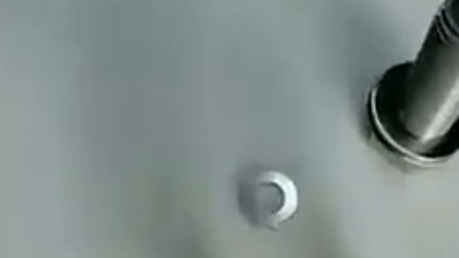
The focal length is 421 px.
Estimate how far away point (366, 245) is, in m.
0.13
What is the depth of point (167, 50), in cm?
16.5
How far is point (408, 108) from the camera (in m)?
0.12
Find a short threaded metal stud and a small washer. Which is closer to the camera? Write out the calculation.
Short threaded metal stud: at (446, 74), depth ≈ 9.9 cm
Small washer: at (268, 197), depth ≈ 14.1 cm
Compare the depths: 9.9 < 14.1
Closer to the camera: short threaded metal stud
